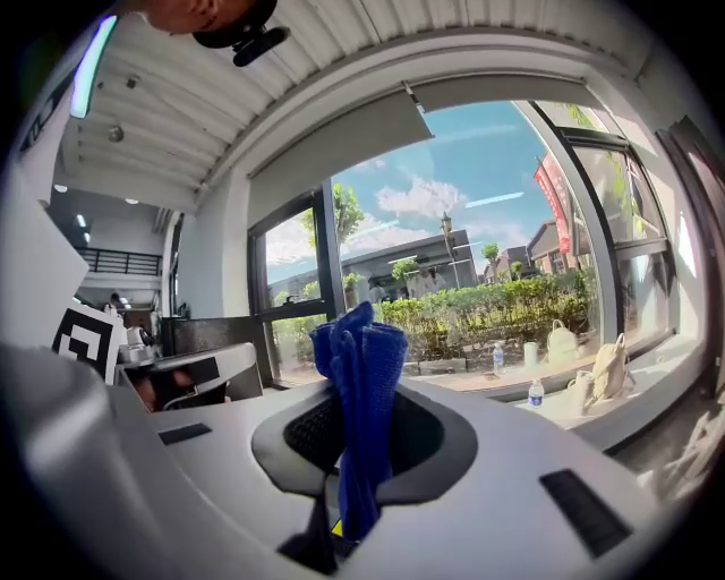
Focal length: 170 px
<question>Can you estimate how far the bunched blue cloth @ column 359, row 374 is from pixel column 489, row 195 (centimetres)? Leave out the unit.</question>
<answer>124.1</answer>
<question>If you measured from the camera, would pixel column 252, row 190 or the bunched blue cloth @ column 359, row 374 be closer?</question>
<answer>bunched blue cloth @ column 359, row 374</answer>
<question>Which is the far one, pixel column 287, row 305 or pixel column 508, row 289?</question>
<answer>pixel column 287, row 305</answer>
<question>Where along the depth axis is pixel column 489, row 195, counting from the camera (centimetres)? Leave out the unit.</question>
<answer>83.9</answer>
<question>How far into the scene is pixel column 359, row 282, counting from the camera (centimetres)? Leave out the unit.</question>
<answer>110.8</answer>
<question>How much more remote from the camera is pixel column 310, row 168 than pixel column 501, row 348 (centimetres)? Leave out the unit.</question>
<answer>28.3</answer>
